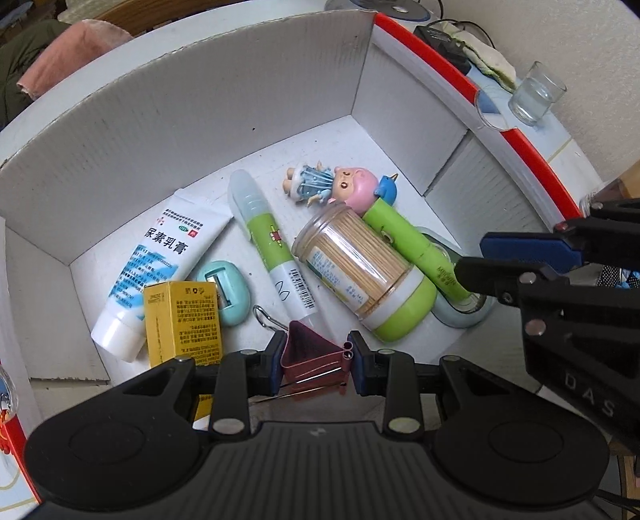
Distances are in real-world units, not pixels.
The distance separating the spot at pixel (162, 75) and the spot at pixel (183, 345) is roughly 14.3 centimetres.
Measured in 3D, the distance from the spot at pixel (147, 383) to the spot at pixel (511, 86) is 50.4 centimetres.
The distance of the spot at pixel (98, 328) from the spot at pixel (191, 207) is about 10.3 centimetres.
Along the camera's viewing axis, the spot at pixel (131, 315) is 14.7 centimetres out.
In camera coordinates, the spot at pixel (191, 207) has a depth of 19.2 centimetres.
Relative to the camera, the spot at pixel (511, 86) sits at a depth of 30.8 centimetres.
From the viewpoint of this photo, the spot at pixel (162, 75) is 12.1 centimetres away.
